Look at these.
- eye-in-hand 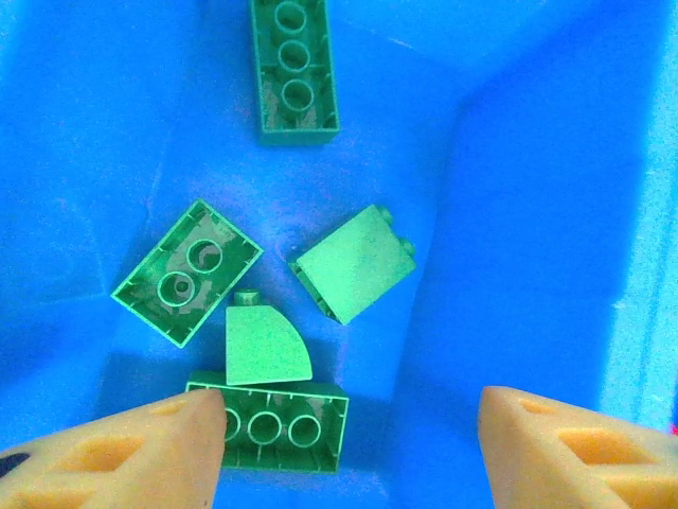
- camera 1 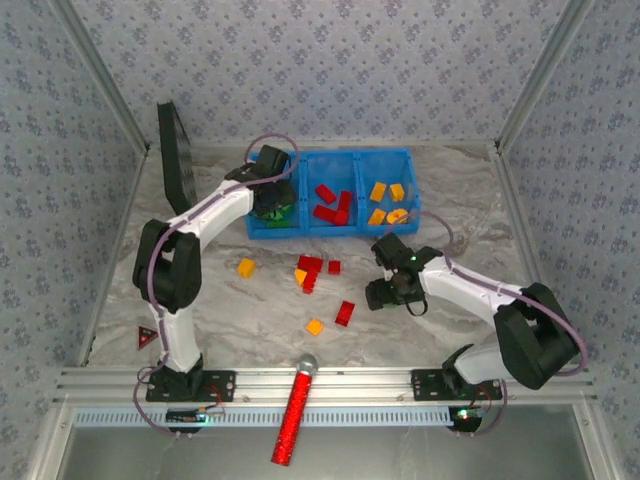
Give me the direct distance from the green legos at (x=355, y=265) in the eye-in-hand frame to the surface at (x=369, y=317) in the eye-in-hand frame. A string stretched from the green legos at (x=355, y=265) in the eye-in-hand frame to the surface at (x=369, y=317) in the eye-in-hand frame would measure 4.3 centimeters.
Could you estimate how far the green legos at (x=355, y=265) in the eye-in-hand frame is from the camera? The camera sees the green legos at (x=355, y=265) in the eye-in-hand frame at a depth of 16.1 centimeters.
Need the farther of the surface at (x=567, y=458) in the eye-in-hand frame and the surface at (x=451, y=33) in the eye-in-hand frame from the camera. Out of the surface at (x=567, y=458) in the eye-in-hand frame and the surface at (x=451, y=33) in the eye-in-hand frame, the one further from the camera is the surface at (x=451, y=33) in the eye-in-hand frame.
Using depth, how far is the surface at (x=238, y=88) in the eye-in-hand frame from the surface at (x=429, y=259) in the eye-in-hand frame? The Euclidean distance from the surface at (x=238, y=88) in the eye-in-hand frame to the surface at (x=429, y=259) in the eye-in-hand frame measures 11.6 centimeters.
